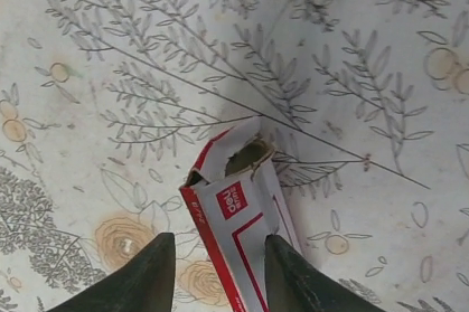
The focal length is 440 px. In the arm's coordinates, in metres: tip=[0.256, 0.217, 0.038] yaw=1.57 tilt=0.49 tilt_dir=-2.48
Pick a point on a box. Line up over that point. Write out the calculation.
Box: pixel (231, 191)
Going straight down, the gripper lands at: (219, 243)
Gap right in the picture: about 0.003 m
Gap up in the picture: about 0.018 m
Picture right, in the arm's axes = (cos(yaw), sin(yaw)) = (cos(1.57), sin(1.57)) = (0.001, 1.000)
Picture up, in the arm's axes = (-sin(yaw), cos(yaw)) = (-1.000, 0.001)
Move = gap right * picture right + gap up * picture up = 0.003 * (0.001, 1.000) + 0.018 * (-1.000, 0.001) = (-0.018, 0.003) m
Target = tip + move = (0.256, 0.217) + (-0.018, 0.003) = (0.238, 0.220) m
Length of the move = sqrt((-0.018)^2 + 0.003^2) = 0.018 m
Lined up before the move (within 0.02 m)? 0.018 < 0.02, so yes
